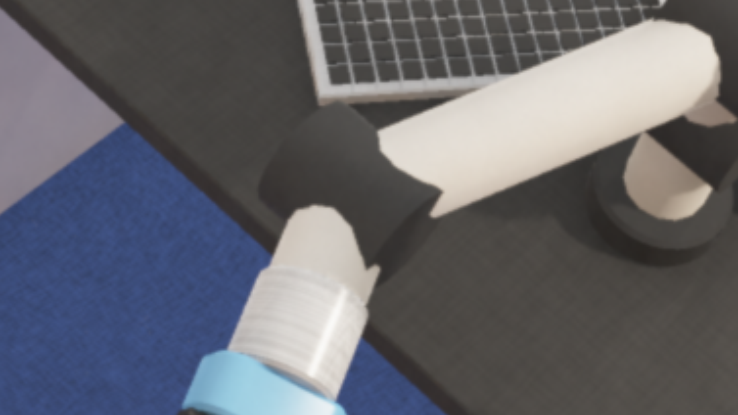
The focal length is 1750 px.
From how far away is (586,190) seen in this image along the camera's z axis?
1328 mm

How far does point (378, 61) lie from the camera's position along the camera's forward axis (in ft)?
4.452

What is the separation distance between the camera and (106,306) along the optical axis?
2.044 metres

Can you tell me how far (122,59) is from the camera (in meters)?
1.341

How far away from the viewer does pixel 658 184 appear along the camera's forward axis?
1265 millimetres

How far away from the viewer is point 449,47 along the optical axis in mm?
1370

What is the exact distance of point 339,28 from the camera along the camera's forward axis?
1.364m

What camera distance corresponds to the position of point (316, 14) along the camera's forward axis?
4.498ft

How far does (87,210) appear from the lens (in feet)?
6.908
